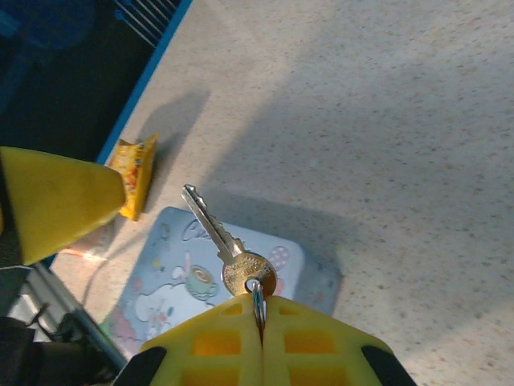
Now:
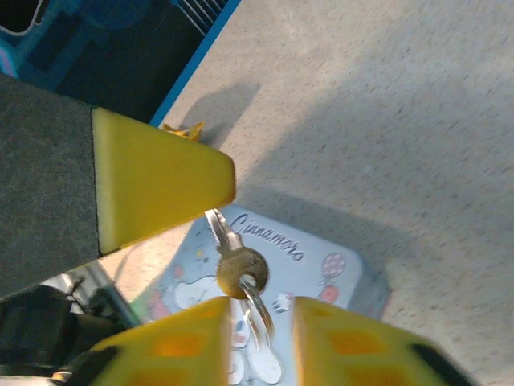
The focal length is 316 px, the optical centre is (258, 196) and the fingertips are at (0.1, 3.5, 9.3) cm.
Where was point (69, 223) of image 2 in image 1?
out of view
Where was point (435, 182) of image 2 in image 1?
[374, 168]
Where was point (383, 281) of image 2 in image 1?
[333, 268]
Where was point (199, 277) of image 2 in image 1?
[157, 286]
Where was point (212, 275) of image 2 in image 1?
[169, 283]
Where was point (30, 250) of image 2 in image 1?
out of view
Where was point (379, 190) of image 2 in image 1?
[325, 182]
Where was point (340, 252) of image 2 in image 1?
[284, 245]
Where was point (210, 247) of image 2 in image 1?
[165, 256]
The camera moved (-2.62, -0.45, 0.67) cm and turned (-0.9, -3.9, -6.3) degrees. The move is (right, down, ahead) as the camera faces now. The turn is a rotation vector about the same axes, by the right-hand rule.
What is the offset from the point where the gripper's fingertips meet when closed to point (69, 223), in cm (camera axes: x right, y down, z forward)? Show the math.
Same point in image 1: out of view, so can't triangulate
Estimated depth ≈ 7.4 cm
Right of the camera = (x − centre x) × depth ÷ focal length = (69 − 258) × 7.4 ÷ 316 = -4.4 cm
Down from the camera = (y − centre y) × depth ÷ focal length = (223 − 196) × 7.4 ÷ 316 = 0.6 cm
Offset = (right, down, depth) − fingertips = (-4.4, 0.6, 7.4) − (0.1, 3.5, 9.3) = (-4.5, -2.9, -1.9) cm
Between the fingers? no
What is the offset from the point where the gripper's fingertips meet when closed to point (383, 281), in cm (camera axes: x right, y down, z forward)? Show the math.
Same point in image 1: (333, 268)
Lens distortion: small
With the camera's turn undone = (333, 268) rotated by (0.9, 3.9, 6.3) degrees = (347, 273)
Parallax in x = 347 − 383 = -36 px
Pixels from centre = 347 − 258 = 89 px
Depth = (focal length × move right − pixels from centre × move ahead) ÷ parallax = (316 × (-2.62) − 89 × 0.67) ÷ (-36) = (-827.92 − 59.63) ÷ (-36) = -887.55 ÷ (-36) = 24.7 cm
Right of the camera = (x − centre x) × depth ÷ focal length = (383 − 258) × 24.7 ÷ 316 = 9.8 cm
Down from the camera = (y − centre y) × depth ÷ focal length = (281 − 196) × 24.7 ÷ 316 = 6.6 cm
Offset = (right, down, depth) − fingertips = (9.8, 6.6, 24.7) − (0.1, 3.5, 9.3) = (9.7, 3.1, 15.4) cm
Between the fingers? no
